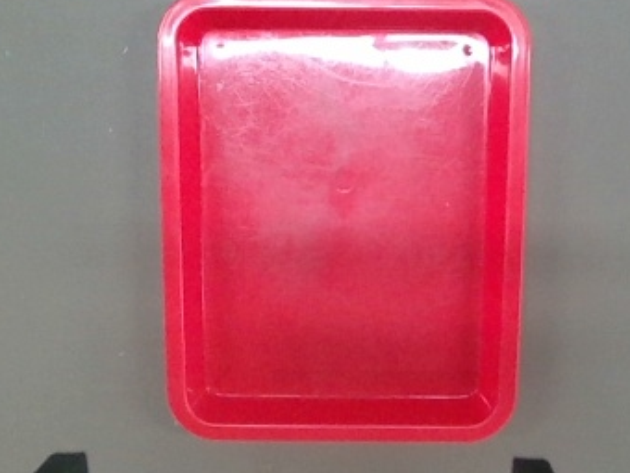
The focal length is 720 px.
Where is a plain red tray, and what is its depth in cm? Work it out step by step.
Position in the image: (343, 130)
Edge pixels: (164, 214), (523, 217)
Size in the image = sqrt((523 - 164)^2 + (217 - 214)^2) = 359 px
True size ≈ 26.2 cm
Distance = focal length * true size / size in the image = 720 * 26.2 / 359 = 52.5 cm
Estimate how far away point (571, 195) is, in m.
0.55
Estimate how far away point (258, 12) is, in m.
0.51
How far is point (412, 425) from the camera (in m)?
0.55
